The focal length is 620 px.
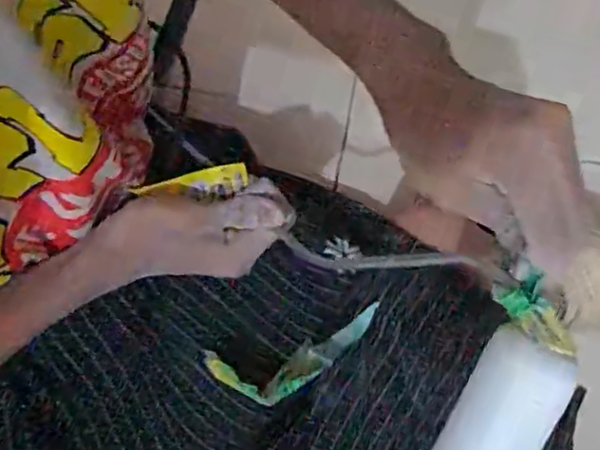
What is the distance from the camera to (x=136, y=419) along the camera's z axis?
1.439 feet

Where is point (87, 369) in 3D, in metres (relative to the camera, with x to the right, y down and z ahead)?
(-0.149, 0.102, 0.440)

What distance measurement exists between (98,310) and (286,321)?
13.4cm

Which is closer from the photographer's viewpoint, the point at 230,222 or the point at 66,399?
the point at 230,222

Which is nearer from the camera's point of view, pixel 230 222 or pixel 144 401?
pixel 230 222

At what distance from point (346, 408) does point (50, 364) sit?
0.210 meters

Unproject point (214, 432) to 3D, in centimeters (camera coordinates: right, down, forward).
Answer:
(-6.1, 14.7, 44.1)

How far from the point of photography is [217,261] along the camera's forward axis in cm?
39.5

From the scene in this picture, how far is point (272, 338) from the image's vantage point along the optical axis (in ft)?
1.502

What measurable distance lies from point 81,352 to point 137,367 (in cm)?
4.0

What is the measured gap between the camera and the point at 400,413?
43.6 centimetres

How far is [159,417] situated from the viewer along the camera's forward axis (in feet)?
1.444

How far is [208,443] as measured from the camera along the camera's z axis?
438 mm

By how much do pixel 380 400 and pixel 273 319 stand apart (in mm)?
97

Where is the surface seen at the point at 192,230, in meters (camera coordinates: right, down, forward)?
(-0.067, 0.003, 0.386)

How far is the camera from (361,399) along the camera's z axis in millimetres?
442

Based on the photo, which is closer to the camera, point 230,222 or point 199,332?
point 230,222

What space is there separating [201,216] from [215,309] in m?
0.103

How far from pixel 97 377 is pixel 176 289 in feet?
0.267

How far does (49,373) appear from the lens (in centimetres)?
43.6

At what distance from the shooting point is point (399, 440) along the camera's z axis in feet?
1.418
